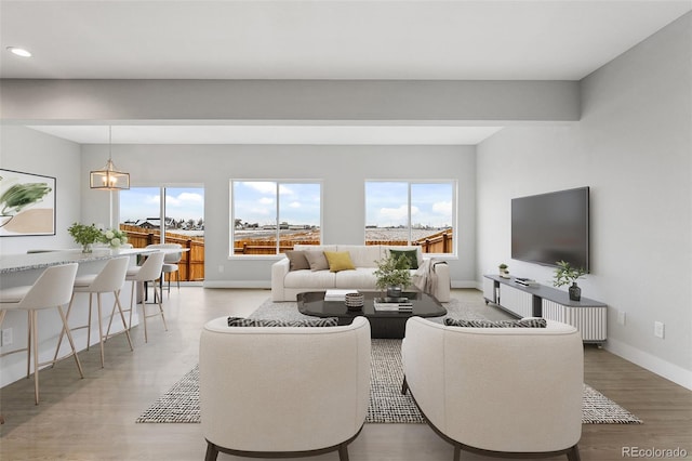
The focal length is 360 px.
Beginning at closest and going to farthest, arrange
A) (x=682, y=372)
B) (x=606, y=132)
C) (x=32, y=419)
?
(x=32, y=419), (x=682, y=372), (x=606, y=132)

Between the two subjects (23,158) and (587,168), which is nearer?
(587,168)

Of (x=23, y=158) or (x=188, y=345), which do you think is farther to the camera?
(x=23, y=158)

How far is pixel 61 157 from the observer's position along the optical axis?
642 cm

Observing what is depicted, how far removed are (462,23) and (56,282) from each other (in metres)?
3.48

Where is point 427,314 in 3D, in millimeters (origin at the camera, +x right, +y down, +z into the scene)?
(780, 800, 3420)

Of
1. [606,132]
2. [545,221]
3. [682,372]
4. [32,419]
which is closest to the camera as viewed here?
[32,419]

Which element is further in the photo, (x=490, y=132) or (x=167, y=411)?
(x=490, y=132)

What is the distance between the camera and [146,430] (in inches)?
82.4

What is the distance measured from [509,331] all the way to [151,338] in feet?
11.8

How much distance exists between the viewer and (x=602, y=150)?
3465 mm

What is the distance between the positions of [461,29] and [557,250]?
2.69 m

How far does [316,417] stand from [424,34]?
2.83 m

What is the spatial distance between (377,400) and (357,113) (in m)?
2.75

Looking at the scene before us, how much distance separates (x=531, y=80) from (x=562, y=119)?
0.54 m

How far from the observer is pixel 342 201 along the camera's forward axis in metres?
6.90

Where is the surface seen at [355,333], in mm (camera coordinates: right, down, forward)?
(42, 468, 1624)

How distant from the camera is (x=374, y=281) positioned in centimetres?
520

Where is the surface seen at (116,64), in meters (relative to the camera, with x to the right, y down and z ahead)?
(-2.19, -1.58, 3.41)

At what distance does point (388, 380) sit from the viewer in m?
2.70

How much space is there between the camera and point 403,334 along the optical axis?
144 inches

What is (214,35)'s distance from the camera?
2.90 m

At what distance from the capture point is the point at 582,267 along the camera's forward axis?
12.1 ft
